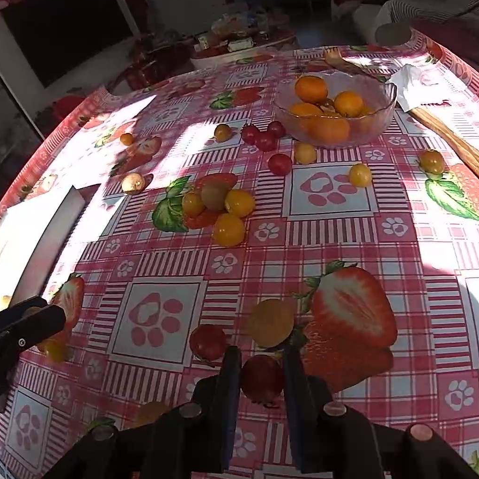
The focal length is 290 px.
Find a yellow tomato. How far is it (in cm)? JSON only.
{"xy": [270, 322], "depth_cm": 16.0}
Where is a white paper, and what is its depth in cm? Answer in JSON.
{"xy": [417, 85], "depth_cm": 24.5}
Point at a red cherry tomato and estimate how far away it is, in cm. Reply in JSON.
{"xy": [262, 379], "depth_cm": 11.7}
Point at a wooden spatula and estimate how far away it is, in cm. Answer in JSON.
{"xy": [478, 160], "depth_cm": 19.7}
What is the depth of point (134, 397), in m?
0.172
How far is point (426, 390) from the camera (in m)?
0.134
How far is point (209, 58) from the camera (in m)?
1.370
